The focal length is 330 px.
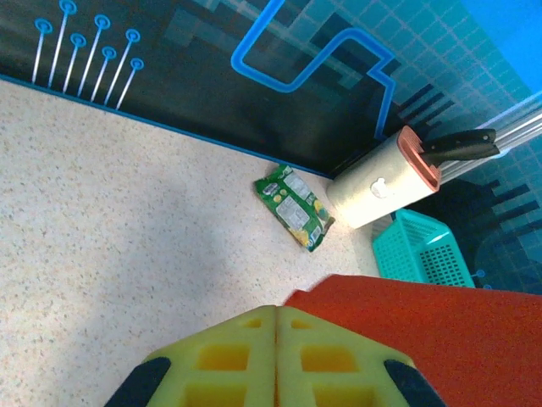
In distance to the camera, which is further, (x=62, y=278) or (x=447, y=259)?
(x=447, y=259)

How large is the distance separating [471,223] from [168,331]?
765 millimetres

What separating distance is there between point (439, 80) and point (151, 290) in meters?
0.602

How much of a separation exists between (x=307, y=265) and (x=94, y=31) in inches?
19.15

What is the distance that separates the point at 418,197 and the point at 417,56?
26.7 cm

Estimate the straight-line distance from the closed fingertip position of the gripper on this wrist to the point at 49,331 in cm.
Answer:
34.5

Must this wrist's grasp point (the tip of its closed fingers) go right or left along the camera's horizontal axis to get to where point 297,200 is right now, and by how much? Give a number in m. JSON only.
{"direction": "right", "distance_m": 0.051}

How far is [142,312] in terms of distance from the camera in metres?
0.398

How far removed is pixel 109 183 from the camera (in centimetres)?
44.6

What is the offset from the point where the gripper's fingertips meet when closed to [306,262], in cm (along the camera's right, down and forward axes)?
(6.6, 7.7, 52.5)

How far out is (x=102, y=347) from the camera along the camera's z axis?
35.6cm

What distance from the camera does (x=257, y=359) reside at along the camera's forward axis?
6.3cm

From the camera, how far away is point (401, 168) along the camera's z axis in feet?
2.081

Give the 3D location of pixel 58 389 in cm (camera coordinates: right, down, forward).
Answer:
(-20.7, 18.1, 31.7)

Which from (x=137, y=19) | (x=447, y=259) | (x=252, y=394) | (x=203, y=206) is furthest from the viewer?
(x=447, y=259)

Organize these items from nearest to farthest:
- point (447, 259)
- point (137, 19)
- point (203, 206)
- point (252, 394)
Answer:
point (252, 394) < point (137, 19) < point (203, 206) < point (447, 259)

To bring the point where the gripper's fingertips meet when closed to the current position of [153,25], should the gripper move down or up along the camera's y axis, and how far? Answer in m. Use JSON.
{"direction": "up", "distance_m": 0.261}

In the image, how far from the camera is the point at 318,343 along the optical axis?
69 mm

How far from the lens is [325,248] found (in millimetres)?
671

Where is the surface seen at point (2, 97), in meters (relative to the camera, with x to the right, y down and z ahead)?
(-0.337, -0.133, 0.410)

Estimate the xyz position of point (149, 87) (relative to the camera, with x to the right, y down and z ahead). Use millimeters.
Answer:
(-185, -175, 499)

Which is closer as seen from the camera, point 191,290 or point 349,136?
point 191,290

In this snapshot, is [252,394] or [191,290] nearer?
[252,394]

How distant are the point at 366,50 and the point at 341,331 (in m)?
0.536

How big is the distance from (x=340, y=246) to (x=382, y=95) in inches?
12.32

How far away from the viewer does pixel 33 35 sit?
15.70 inches

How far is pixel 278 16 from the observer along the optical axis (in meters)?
0.440
